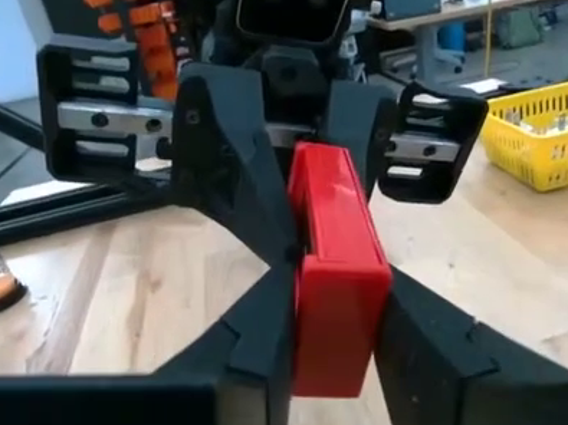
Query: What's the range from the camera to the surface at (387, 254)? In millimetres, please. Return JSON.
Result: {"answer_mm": 367}
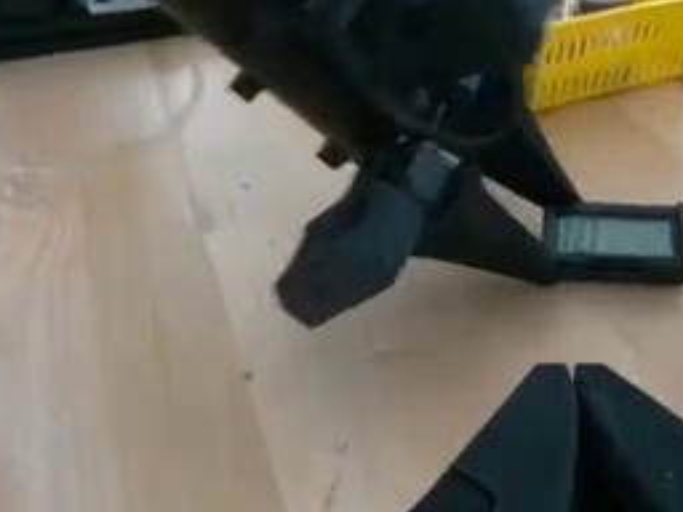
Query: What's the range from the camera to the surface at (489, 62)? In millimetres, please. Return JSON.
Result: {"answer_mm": 276}
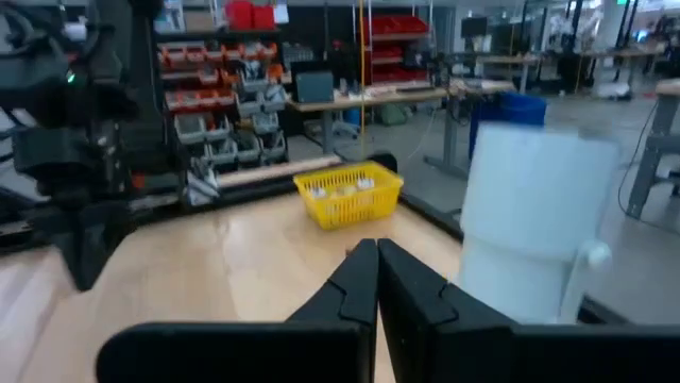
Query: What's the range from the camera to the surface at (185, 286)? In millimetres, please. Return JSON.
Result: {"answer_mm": 425}
